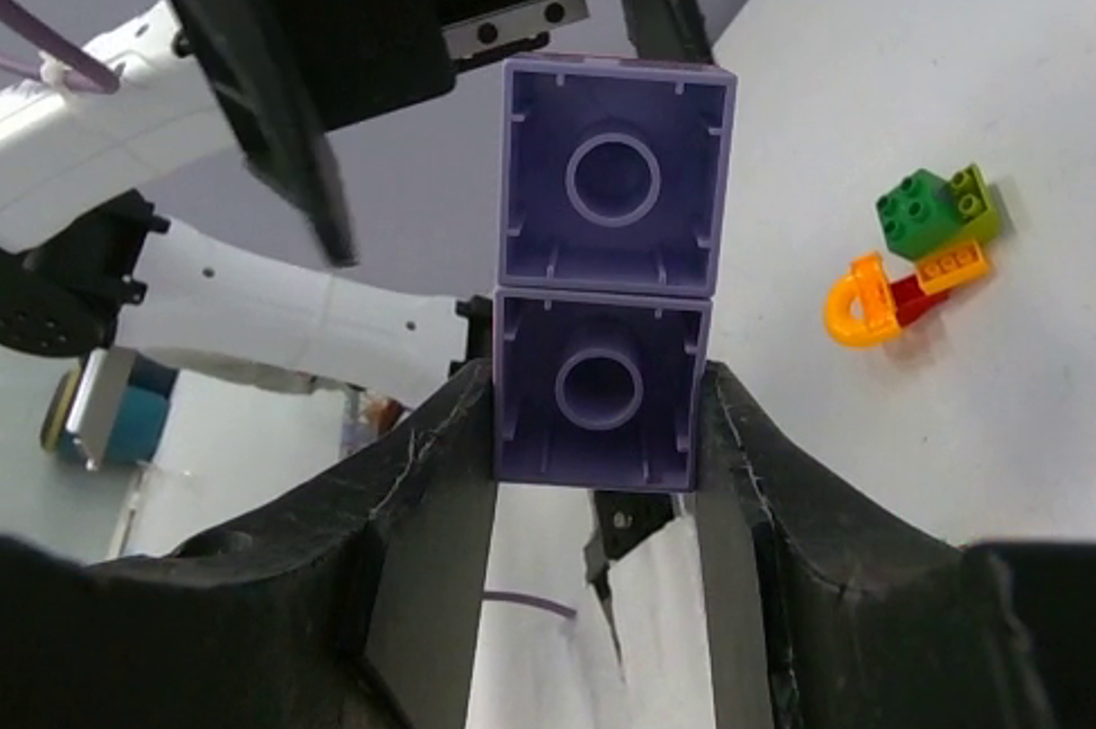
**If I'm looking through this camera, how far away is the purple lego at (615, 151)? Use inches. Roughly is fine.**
5 inches.

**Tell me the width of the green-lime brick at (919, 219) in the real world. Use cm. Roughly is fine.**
3 centimeters.

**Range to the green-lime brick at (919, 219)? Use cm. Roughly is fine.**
42 centimeters.

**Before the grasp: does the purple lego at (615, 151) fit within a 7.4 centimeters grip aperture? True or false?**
True.

